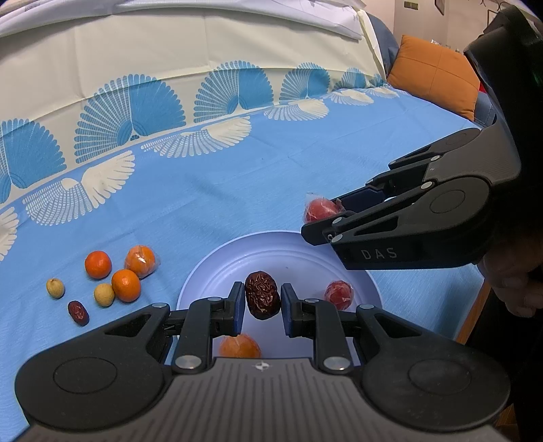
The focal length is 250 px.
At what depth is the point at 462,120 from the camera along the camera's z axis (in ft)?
2.743

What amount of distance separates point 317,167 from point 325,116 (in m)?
0.302

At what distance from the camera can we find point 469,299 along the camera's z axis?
235 mm

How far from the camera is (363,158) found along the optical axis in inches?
19.03

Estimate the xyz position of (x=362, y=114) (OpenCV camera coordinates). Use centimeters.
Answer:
(31.0, -35.6, 69.7)

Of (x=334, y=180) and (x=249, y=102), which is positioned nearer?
(x=334, y=180)

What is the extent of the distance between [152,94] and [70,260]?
402 mm

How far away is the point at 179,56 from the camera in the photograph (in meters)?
0.478

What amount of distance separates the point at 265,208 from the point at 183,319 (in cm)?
28.2

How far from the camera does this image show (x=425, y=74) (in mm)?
961

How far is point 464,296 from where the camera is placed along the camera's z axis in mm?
239

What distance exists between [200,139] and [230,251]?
35.1 cm

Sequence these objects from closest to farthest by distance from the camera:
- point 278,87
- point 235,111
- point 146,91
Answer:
point 146,91
point 235,111
point 278,87

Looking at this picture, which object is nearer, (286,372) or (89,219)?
(286,372)

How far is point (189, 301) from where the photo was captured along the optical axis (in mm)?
233

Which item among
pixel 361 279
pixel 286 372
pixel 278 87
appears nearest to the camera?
pixel 286 372

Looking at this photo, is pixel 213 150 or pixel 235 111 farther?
pixel 235 111

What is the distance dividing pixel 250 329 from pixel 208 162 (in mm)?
334

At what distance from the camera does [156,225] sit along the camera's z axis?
0.342m

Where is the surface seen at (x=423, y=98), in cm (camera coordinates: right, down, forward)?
(83.4, -67.4, 100.4)

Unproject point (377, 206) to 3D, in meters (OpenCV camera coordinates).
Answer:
(0.063, -0.012, 0.131)

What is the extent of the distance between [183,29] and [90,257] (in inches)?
21.59

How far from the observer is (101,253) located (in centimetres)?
27.6
